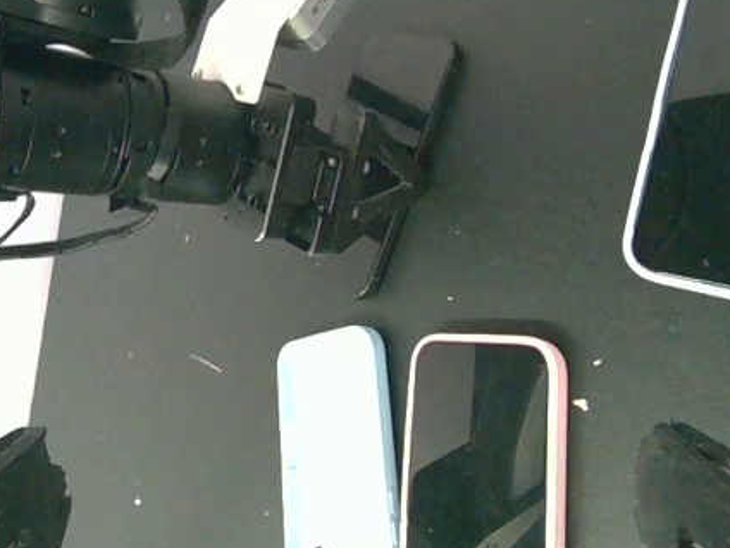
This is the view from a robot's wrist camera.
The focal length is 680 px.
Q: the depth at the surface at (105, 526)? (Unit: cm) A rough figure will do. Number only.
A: 54
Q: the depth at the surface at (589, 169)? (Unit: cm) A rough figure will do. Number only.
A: 29
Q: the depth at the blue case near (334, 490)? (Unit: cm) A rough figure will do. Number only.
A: 37
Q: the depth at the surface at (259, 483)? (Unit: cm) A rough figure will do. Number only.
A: 41
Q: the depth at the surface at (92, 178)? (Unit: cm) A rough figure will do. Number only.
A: 25
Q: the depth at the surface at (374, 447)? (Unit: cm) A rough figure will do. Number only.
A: 35
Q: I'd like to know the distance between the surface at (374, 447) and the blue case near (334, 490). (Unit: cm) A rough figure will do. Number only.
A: 4
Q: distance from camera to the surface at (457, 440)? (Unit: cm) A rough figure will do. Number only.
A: 31
